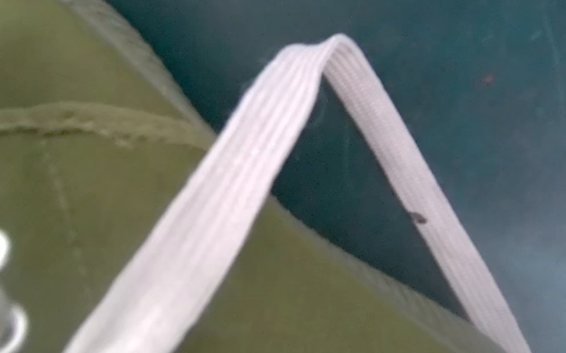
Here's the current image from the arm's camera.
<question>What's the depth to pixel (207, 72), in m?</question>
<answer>about 0.126m</answer>
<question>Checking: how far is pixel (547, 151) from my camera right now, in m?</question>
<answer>about 0.116m</answer>
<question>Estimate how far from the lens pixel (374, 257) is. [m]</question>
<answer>about 0.131m</answer>
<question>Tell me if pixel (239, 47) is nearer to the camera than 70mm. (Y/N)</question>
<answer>N</answer>
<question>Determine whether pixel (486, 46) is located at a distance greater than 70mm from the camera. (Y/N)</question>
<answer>Y</answer>
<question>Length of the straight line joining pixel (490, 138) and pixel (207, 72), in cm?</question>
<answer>about 9.0cm</answer>
